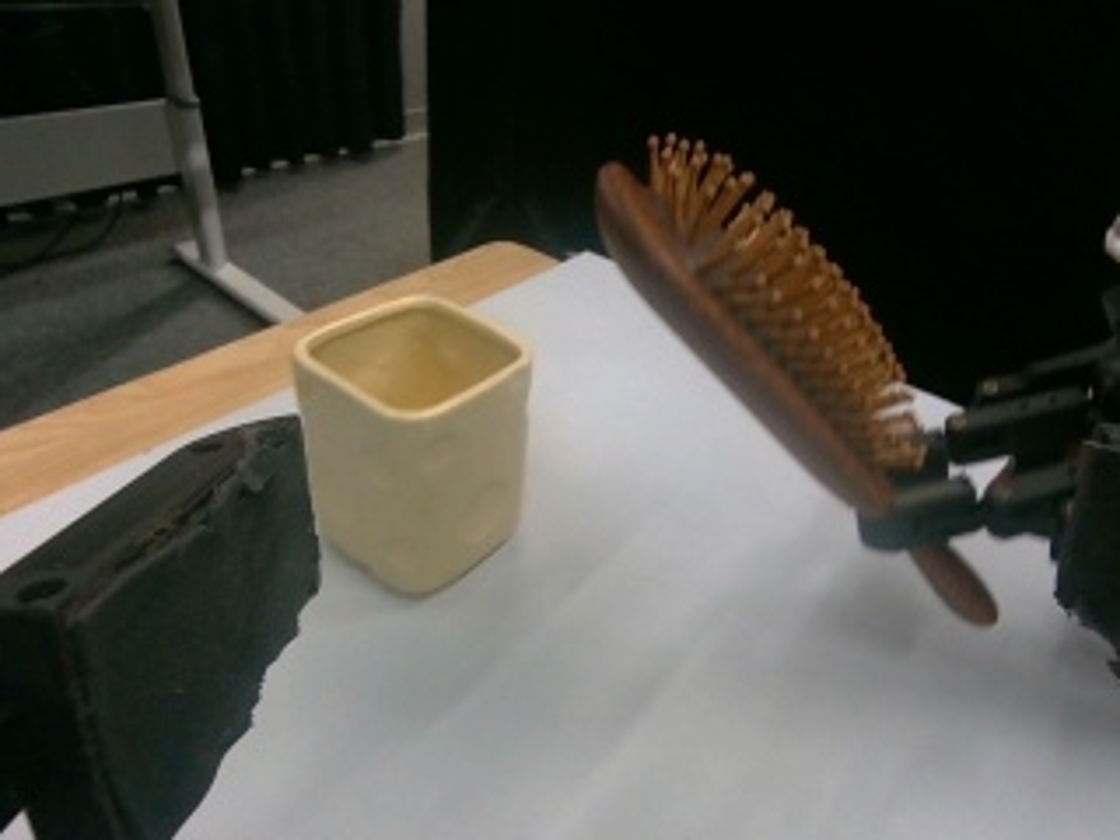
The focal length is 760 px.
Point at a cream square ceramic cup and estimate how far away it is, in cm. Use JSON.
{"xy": [418, 435], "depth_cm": 29.5}
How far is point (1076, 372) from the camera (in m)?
0.281
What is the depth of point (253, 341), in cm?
54.5
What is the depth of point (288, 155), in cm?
229.7
